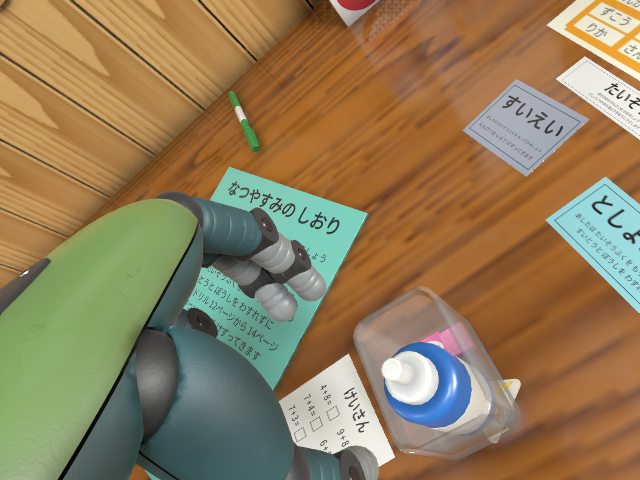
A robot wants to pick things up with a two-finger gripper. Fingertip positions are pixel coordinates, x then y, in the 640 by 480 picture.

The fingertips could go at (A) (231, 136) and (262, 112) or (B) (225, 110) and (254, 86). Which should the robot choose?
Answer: A

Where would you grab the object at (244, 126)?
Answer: [[236, 128], [253, 112]]

